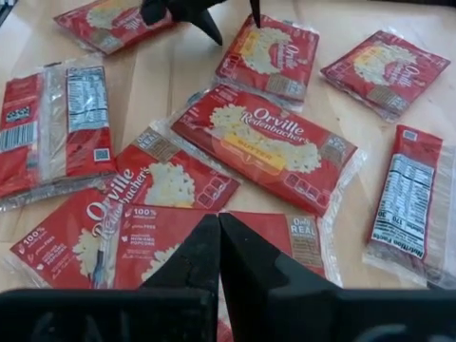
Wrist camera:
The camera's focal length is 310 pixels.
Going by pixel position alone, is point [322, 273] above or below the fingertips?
Point [322, 273] appears below the fingertips in the image.
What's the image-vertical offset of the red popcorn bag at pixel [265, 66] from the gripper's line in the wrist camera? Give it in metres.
Jog 0.046 m up.
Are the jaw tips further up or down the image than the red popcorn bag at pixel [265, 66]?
The jaw tips are further down in the image.
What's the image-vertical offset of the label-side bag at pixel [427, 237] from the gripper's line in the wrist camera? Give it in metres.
Jog 0.083 m down.
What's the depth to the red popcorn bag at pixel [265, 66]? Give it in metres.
It's about 0.365 m away.
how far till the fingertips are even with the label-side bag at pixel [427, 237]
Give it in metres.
It's 0.121 m.
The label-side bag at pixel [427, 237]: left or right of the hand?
Right, that's it.
